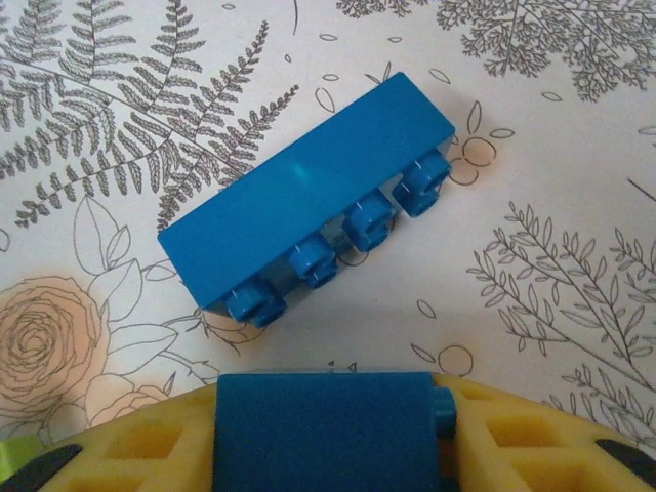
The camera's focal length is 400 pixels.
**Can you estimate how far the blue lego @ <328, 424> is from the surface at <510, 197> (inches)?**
3.1 inches.

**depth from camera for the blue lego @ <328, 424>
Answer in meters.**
0.070 meters.

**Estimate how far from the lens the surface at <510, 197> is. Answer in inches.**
4.3 inches.

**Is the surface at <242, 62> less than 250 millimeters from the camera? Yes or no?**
Yes.

